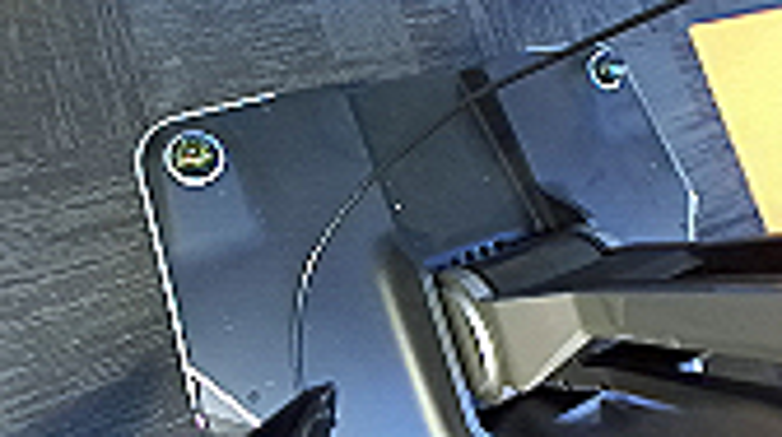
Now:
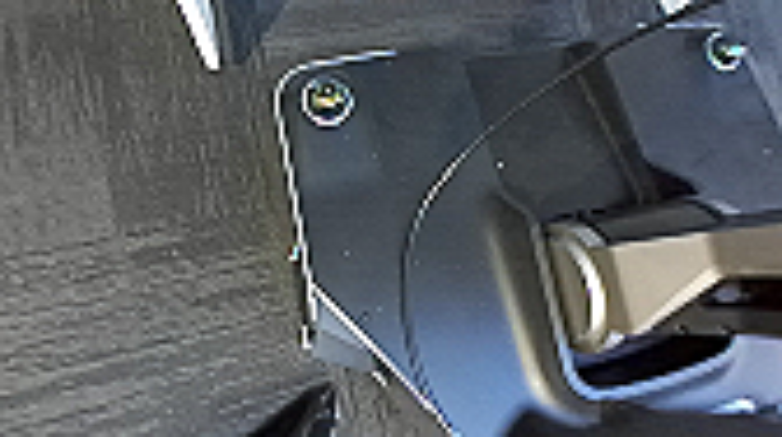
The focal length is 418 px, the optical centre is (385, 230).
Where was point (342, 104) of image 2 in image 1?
[213, 159]
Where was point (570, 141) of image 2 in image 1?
[466, 173]
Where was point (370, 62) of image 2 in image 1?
[243, 109]
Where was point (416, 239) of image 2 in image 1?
[305, 300]
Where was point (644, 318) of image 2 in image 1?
[531, 375]
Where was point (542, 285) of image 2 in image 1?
[439, 338]
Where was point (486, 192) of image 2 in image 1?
[379, 240]
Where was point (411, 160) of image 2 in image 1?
[296, 213]
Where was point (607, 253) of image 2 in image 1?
[491, 308]
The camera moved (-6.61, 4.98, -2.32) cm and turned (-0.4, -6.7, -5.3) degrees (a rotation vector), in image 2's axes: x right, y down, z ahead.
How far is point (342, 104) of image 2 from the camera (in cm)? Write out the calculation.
In image 1: (213, 159)
Lens distortion: small
Corrected for the turn = (213, 159) rotated by (0.4, 6.7, 5.3) degrees = (275, 146)
Disparity in x = 275 − 342 = -67 px
Pixels from centre = 275 − 385 = -110 px
Depth = (focal length × move right − pixels from centre × move ahead) ÷ disparity = (418 × (-6.61) − (-110) × (-2.32)) ÷ (-67) = (-2762.98 − 255.2) ÷ (-67) = -3018.18 ÷ (-67) = 45.0 cm
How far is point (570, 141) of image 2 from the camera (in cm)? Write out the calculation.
In image 1: (466, 173)
Lens distortion: small
Corrected for the turn = (466, 173) rotated by (0.4, 6.7, 5.3) degrees = (523, 178)
Disparity in x = 523 − 570 = -47 px
Pixels from centre = 523 − 385 = 138 px
Depth = (focal length × move right − pixels from centre × move ahead) ÷ disparity = (418 × (-6.61) − 138 × (-2.32)) ÷ (-47) = (-2762.98 − (-320.16)) ÷ (-47) = -2442.82 ÷ (-47) = 52.0 cm
